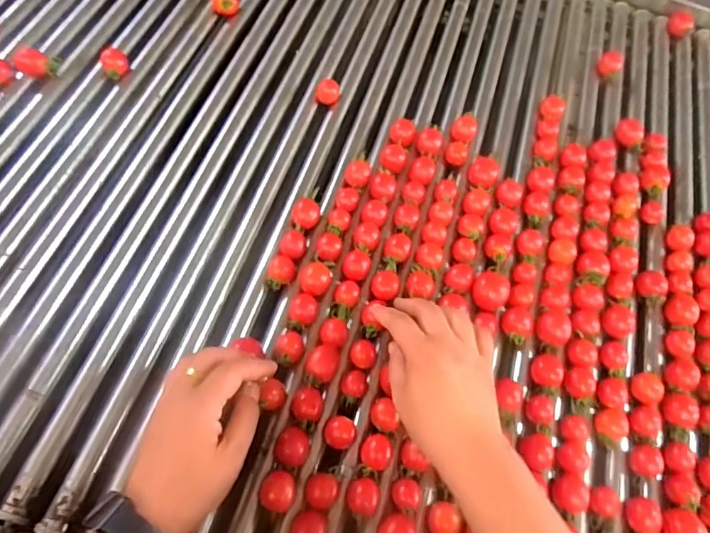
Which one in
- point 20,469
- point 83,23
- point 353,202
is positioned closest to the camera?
point 20,469

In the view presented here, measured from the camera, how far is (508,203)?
1.794 feet

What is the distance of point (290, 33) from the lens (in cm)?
63.0

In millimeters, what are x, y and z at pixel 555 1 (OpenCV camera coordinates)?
(278, -367, 727)

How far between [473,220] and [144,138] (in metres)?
0.345

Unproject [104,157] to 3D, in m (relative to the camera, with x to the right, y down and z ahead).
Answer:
(-0.247, -0.108, 0.515)

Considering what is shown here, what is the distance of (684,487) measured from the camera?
43.1cm

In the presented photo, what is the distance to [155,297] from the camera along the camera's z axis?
0.460 meters

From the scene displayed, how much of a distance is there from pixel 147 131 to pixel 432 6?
0.404 metres

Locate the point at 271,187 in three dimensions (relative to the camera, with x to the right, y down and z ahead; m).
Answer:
(-0.085, -0.080, 0.531)

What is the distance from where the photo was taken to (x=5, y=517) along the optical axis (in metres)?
0.367

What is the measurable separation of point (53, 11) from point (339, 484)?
0.578m

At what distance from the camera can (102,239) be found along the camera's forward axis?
0.478m

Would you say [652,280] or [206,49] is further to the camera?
[206,49]

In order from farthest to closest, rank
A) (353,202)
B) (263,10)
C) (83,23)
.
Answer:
1. (263,10)
2. (83,23)
3. (353,202)

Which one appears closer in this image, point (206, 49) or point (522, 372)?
point (522, 372)

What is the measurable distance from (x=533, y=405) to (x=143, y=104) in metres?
0.486

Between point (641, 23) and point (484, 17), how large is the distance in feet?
0.758

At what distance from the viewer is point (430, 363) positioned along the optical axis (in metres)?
0.384

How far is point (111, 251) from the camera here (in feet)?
1.559

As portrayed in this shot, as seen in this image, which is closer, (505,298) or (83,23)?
(505,298)

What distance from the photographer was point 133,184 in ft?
1.670

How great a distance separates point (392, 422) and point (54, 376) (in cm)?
27.5
